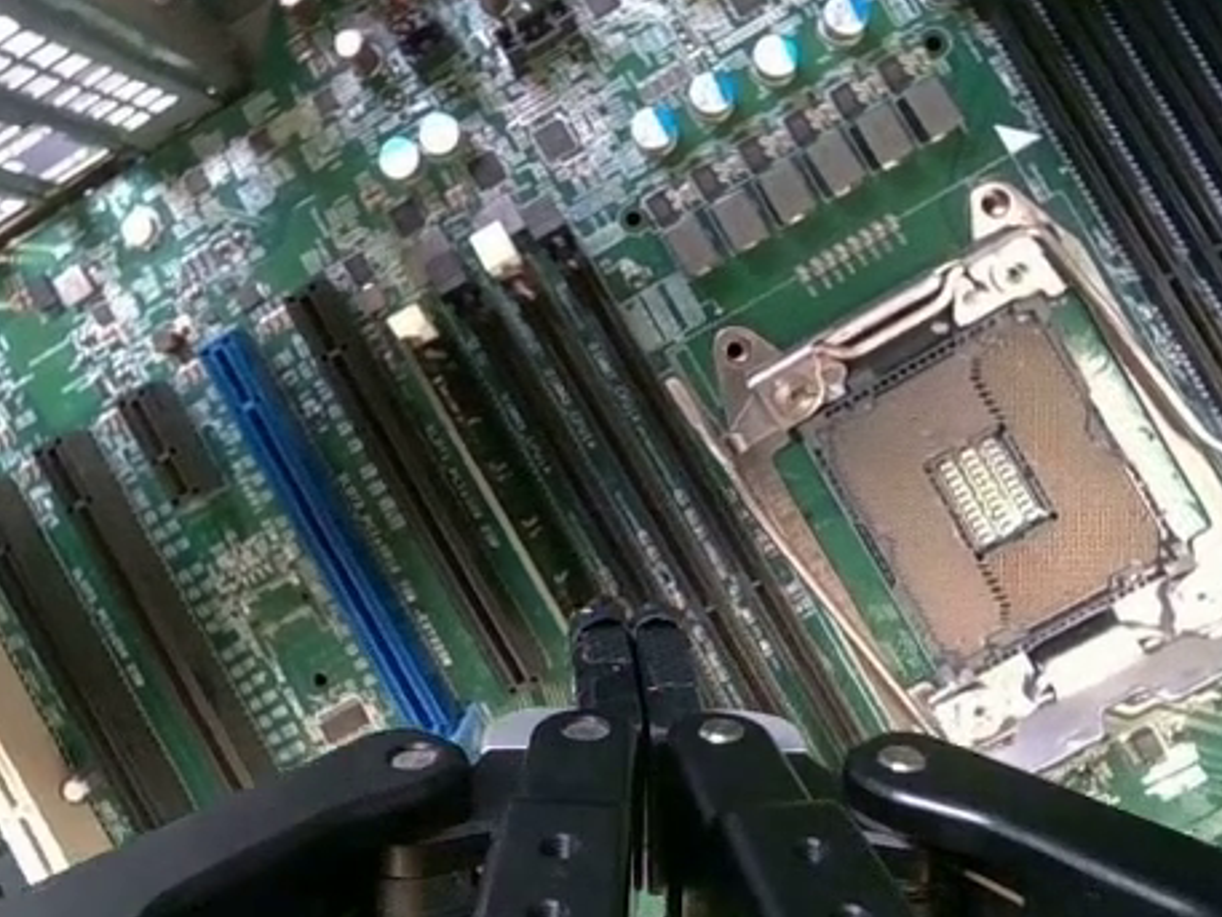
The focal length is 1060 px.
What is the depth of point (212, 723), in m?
0.207
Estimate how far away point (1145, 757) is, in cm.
19.9
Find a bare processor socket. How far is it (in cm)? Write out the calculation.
Location: (1004, 495)
Edges: (894, 291), (1120, 700)
Size in the image = √((1120 - 894)² + (700 - 291)²) = 467 px
True size ≈ 8.5 cm
Depth = focal length × true size / size in the image = 1060 × 8.5 / 467 = 19.3 cm
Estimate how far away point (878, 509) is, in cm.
20.1
